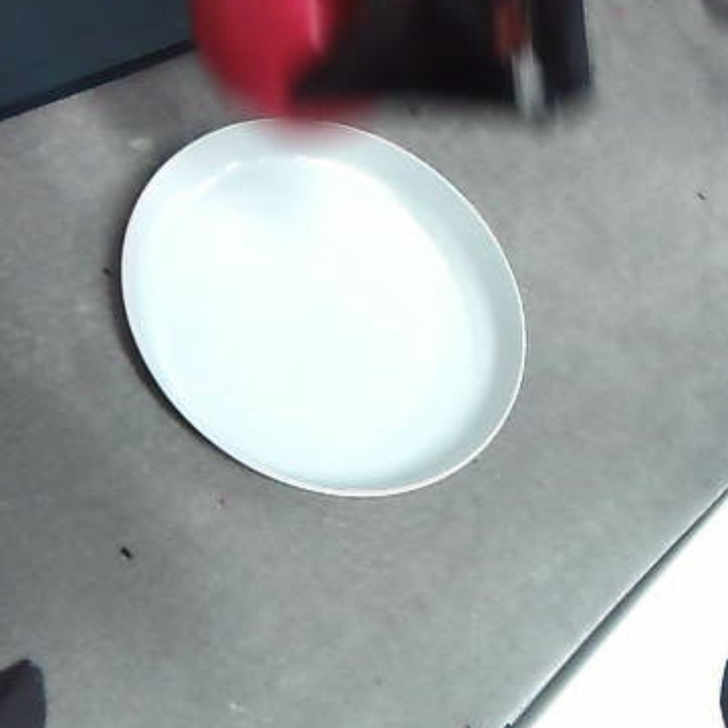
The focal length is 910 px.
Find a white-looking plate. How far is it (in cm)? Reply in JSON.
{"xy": [321, 309], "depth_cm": 42.2}
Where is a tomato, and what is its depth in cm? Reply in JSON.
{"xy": [255, 27], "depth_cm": 28.5}
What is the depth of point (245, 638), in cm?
36.2
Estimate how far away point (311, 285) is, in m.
0.425
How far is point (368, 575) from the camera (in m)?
0.390
